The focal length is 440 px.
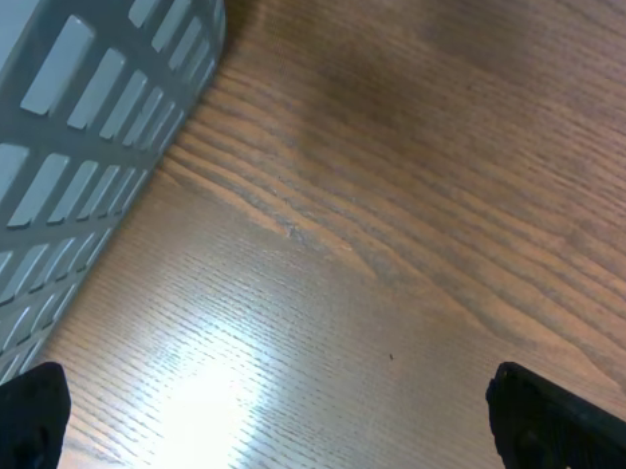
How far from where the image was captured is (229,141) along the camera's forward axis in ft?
0.901

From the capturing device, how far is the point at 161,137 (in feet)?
0.709

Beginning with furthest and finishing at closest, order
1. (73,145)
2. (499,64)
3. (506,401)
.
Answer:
(499,64) → (73,145) → (506,401)

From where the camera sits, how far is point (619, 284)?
0.909 feet

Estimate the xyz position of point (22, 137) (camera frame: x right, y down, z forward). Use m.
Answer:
(-0.077, -0.026, 0.107)

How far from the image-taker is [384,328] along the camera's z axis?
10.95 inches

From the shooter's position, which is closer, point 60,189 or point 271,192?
point 60,189

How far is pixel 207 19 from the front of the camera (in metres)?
0.183

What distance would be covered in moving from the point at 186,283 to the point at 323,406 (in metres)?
0.118

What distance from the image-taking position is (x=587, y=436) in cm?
6.9

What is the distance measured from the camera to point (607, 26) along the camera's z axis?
0.273 metres

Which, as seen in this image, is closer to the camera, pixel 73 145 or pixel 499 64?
pixel 73 145

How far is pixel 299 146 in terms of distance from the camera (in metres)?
0.275

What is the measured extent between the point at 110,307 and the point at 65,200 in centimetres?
14.7

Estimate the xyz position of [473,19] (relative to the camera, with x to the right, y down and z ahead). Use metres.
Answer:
(0.097, -0.131, 0.273)

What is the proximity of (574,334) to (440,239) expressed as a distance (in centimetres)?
9.9

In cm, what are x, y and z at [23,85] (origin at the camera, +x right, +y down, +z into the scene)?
(-6.9, -3.6, 9.7)

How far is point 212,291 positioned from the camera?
10.92 inches

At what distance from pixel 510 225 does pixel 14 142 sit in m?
0.261

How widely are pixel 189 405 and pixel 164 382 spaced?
2.3 centimetres

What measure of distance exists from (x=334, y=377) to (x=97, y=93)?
21.6 centimetres

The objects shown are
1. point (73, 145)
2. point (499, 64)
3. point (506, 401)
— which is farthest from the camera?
point (499, 64)
